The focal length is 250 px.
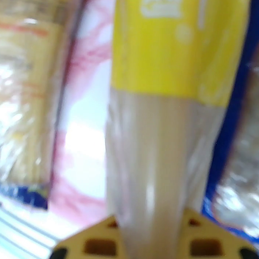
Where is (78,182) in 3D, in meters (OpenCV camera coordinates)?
(-0.038, 0.040, 0.176)

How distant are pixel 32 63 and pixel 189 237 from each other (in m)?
0.12

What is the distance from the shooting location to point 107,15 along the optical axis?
141 millimetres

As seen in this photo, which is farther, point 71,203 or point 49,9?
point 71,203

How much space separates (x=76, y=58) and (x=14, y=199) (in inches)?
4.46

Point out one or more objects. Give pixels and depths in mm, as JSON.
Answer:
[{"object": "yellow PASTATIME pack", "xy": [171, 74], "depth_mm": 54}]

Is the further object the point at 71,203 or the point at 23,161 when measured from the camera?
the point at 71,203

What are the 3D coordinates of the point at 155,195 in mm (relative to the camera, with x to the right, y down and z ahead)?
(6, 15, 56)

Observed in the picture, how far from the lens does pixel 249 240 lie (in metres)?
0.12

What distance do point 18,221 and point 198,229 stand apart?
7.93 inches

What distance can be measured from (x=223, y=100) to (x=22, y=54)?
0.11 meters

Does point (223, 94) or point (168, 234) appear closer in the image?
point (168, 234)

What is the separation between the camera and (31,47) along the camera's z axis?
0.415 feet

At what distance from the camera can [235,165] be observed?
0.12 meters

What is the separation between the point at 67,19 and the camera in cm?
12.8

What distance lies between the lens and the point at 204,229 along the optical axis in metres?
0.07

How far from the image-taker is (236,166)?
11.8 centimetres

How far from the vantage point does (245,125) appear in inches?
4.36
